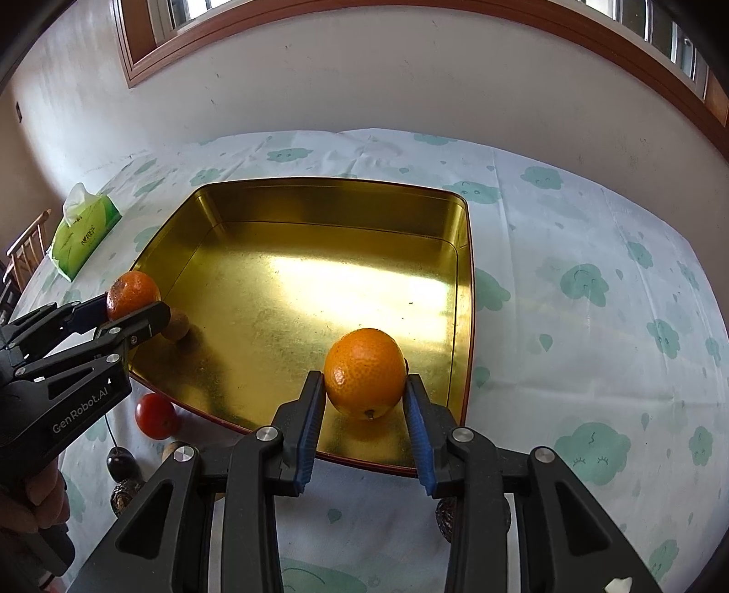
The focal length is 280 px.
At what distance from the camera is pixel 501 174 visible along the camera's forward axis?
0.29 m

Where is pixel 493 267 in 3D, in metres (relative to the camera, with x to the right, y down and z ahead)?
(0.102, -0.024, 0.207)

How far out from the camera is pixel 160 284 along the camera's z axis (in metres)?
0.20

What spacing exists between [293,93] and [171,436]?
0.59 metres

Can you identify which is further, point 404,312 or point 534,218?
point 534,218

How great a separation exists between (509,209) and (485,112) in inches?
10.89

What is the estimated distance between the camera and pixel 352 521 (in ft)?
0.37

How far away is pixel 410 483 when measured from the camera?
0.405 ft

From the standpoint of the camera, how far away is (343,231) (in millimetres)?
235

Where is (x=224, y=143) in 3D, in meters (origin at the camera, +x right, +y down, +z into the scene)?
(-0.245, -0.274, 0.401)

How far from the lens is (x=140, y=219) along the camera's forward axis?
0.30 metres

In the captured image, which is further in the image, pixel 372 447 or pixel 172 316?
pixel 172 316

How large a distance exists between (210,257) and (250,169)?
0.548 ft

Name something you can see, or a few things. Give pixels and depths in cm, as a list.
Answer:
- smooth orange (365,372): 10.3 cm

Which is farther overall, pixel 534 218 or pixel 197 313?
pixel 534 218

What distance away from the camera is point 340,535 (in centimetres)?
10.7

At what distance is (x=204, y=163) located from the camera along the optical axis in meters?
0.37

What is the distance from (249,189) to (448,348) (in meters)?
0.20
